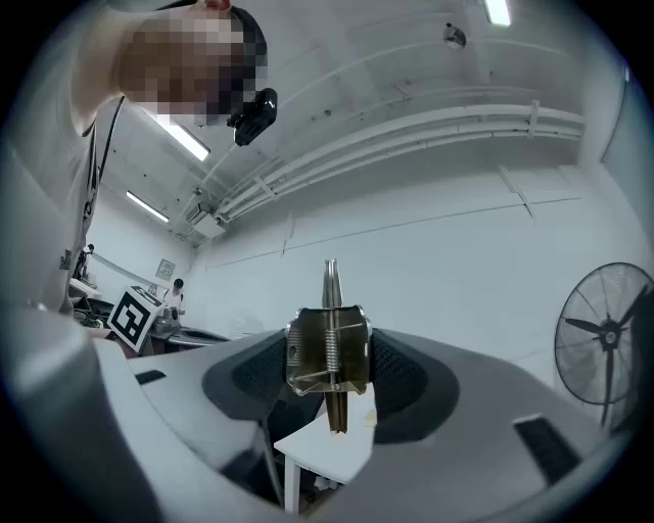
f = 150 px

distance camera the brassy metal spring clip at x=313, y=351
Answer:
Looks like 0.09 m.
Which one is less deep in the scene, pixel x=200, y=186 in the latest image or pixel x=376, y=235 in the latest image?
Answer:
The closer one is pixel x=376, y=235 in the latest image.
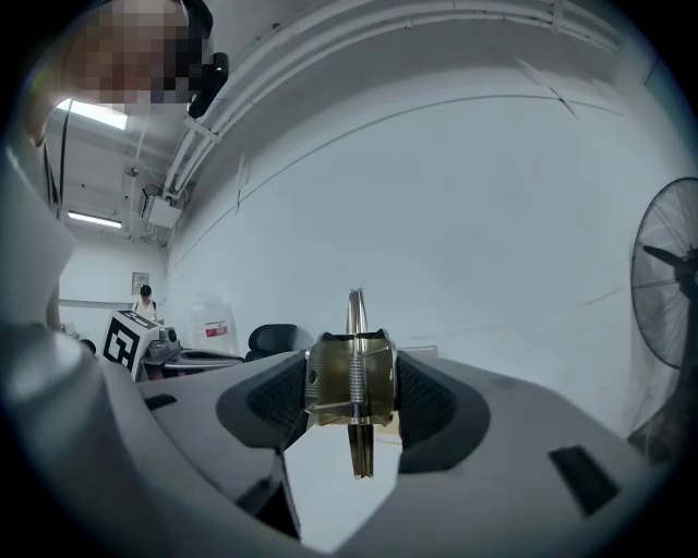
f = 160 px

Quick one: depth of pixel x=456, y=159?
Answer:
It's roughly 0.55 m from the lens.
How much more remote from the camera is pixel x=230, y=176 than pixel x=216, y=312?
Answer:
It's 0.42 m deeper.
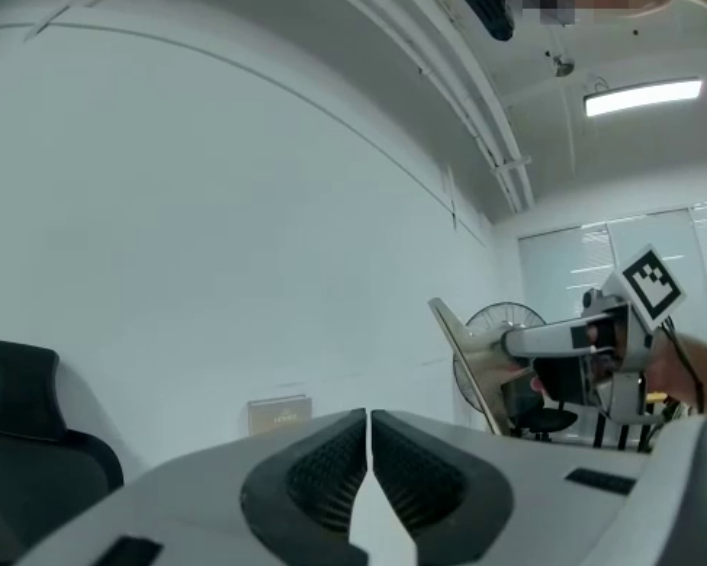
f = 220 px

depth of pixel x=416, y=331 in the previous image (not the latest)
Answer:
0.58 m from the camera.
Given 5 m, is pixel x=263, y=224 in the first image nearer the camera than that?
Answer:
yep
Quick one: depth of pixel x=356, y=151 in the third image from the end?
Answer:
The depth is 1.29 m.
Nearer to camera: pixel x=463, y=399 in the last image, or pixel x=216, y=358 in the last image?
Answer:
It looks like pixel x=216, y=358 in the last image is nearer.
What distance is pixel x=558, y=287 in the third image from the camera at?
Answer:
Close to 1.93 m.
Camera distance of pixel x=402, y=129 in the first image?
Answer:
Around 1.07 m.
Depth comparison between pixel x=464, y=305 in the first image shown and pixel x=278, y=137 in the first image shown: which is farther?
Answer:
Pixel x=278, y=137 in the first image shown lies farther out.
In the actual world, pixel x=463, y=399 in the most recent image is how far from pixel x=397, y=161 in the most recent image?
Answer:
Roughly 1.63 m in a straight line.
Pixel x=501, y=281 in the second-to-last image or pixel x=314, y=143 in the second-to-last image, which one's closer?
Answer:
Going with pixel x=501, y=281 in the second-to-last image.
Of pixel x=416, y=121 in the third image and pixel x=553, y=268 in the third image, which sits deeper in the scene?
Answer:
Pixel x=553, y=268 in the third image, it's more distant.
